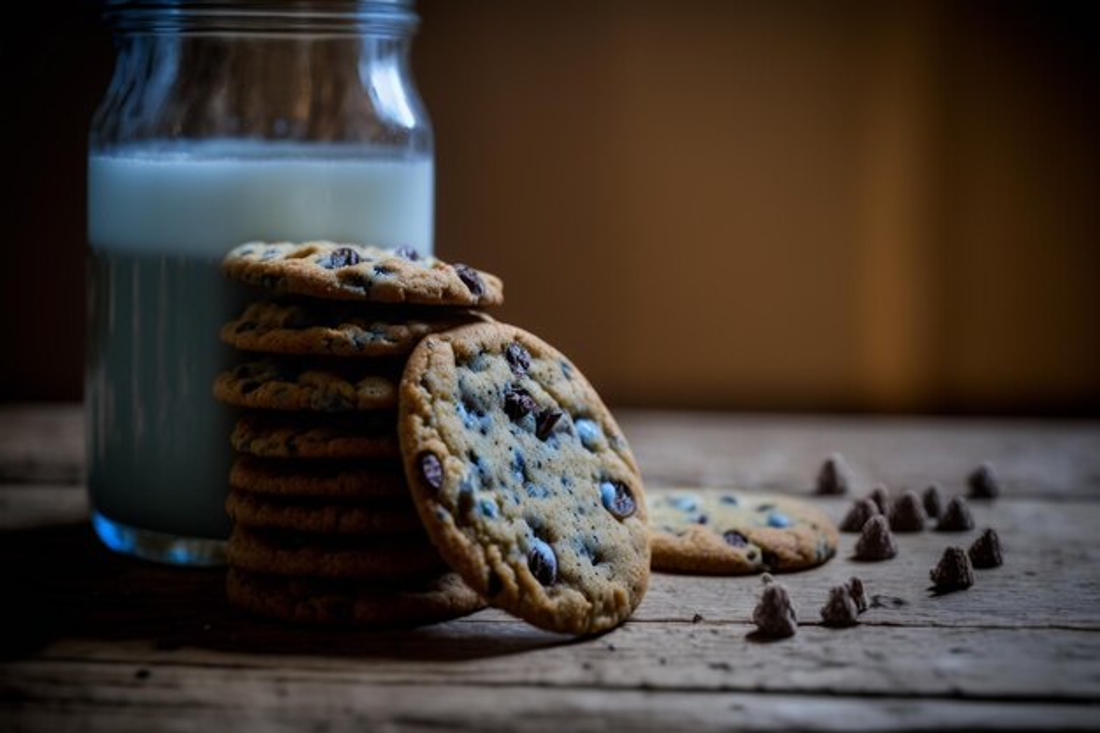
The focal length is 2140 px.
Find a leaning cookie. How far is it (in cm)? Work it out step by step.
Location: (522, 478)
Edges: (438, 334), (610, 626)
Apparent size = √((610 − 438)² + (626 − 334)²) = 339 px
True size ≈ 7.5 cm
Distance = focal length × true size ÷ apparent size = 2140 × 7.5 ÷ 339 = 47.3 cm
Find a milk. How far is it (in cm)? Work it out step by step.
Location: (192, 304)
Edges: (97, 529), (290, 146)
Apparent size = √((290 − 97)² + (529 − 146)²) = 429 px
True size ≈ 10.5 cm
Distance = focal length × true size ÷ apparent size = 2140 × 10.5 ÷ 429 = 52.4 cm
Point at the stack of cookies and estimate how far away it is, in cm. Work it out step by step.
Location: (334, 433)
Edges: (331, 623), (341, 246)
Apparent size = √((341 − 331)² + (623 − 246)²) = 377 px
True size ≈ 8.3 cm
Distance = focal length × true size ÷ apparent size = 2140 × 8.3 ÷ 377 = 47.1 cm
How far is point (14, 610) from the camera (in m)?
0.488
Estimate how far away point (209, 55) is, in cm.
52.6
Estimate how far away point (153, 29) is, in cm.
52.4
